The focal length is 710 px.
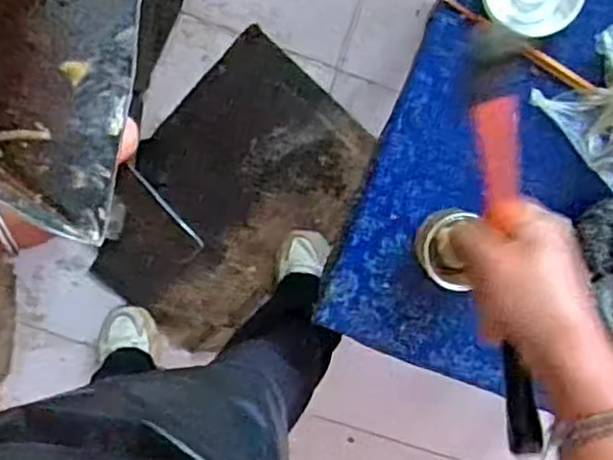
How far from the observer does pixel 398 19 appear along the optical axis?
120.4 centimetres

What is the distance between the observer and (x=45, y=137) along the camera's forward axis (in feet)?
0.975

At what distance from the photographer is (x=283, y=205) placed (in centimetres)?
124.7

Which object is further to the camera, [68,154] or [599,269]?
[599,269]

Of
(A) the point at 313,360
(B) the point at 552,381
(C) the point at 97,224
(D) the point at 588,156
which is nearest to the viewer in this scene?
(C) the point at 97,224

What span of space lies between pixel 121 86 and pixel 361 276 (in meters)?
0.576

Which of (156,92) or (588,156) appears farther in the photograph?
(156,92)

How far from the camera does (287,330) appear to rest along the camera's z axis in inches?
47.49

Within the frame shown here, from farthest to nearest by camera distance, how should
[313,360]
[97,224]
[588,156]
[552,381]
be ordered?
[313,360] → [588,156] → [552,381] → [97,224]

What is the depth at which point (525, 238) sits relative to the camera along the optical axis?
1.411 ft

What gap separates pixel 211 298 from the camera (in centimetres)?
125.6

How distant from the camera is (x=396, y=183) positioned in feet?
2.690

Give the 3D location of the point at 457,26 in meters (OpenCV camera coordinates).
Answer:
(0.169, -0.227, 0.801)

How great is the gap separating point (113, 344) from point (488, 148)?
94.8 cm

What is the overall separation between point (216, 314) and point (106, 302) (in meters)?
0.194

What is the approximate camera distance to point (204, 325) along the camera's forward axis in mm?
1258

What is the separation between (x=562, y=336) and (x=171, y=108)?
3.261 feet

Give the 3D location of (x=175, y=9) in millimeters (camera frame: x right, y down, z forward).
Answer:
(-212, -359, 1216)

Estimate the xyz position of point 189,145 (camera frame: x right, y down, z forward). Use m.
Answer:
(-0.197, -0.142, 1.247)

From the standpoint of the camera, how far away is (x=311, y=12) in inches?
49.16

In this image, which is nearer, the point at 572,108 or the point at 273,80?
the point at 572,108

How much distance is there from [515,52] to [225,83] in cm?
57.0

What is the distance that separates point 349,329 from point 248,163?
490 millimetres
